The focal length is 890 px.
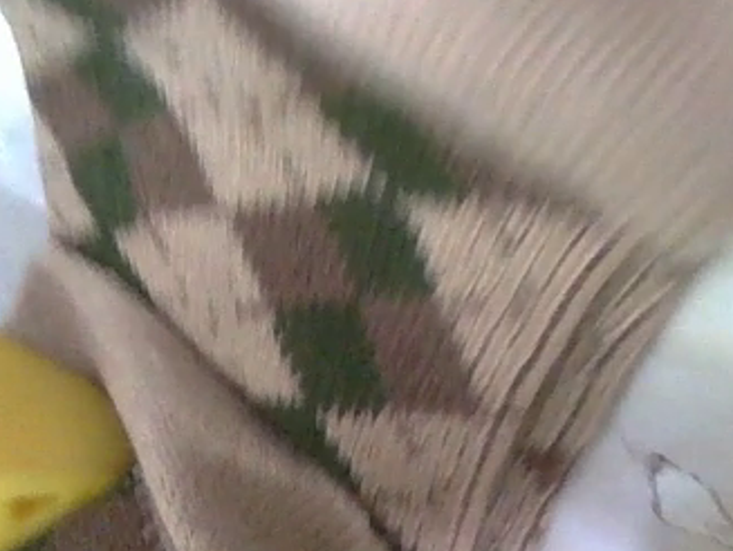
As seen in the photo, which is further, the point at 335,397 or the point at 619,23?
the point at 335,397

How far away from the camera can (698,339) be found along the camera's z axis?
0.08m

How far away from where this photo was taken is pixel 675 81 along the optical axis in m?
0.07

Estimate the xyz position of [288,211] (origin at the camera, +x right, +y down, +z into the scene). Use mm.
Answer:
(-9, -7, 103)

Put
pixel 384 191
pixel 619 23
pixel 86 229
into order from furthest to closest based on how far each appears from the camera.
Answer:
1. pixel 86 229
2. pixel 384 191
3. pixel 619 23

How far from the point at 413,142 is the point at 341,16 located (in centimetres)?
1.4

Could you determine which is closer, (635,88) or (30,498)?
(635,88)

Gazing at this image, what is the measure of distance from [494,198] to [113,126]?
0.06 metres

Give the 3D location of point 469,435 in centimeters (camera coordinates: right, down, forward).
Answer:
(1.1, 1.8, 9.6)

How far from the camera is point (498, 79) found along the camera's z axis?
8.3cm

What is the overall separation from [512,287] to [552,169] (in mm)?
13

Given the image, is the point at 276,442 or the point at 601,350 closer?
the point at 601,350

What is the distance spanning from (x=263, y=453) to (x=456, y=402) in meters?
0.03

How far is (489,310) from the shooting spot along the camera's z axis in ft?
0.30

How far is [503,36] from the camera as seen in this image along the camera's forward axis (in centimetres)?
8.2

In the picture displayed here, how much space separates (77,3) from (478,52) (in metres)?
0.06

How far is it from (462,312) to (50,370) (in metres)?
0.06

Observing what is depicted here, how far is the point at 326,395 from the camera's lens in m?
0.10

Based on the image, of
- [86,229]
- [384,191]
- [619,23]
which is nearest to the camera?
[619,23]

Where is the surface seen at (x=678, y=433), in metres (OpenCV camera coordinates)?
(0.031, 0.016, 0.085)

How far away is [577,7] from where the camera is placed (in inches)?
3.03

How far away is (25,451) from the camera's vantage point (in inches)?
4.21

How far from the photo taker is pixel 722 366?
8.0 cm
